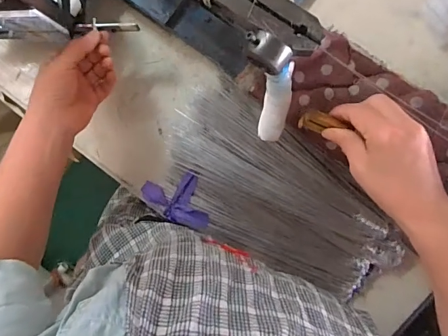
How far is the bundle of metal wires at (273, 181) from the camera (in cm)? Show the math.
Opposite edges: (175, 109), (380, 271)
Physical size ~ 31.1 cm
Apparent size = sqrt((380 - 175)**2 + (271 - 109)**2) = 261 px
Focal length ~ 390 px
Depth = focal length * physical size / apparent size = 390 * 31.1 / 261 = 46.5 cm
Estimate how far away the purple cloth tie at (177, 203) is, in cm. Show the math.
Opposite edges: (140, 192), (198, 178)
Physical size ~ 7.4 cm
Apparent size = sqrt((198 - 140)**2 + (192 - 178)**2) = 60 px
Depth = focal length * physical size / apparent size = 390 * 7.4 / 60 = 48.1 cm
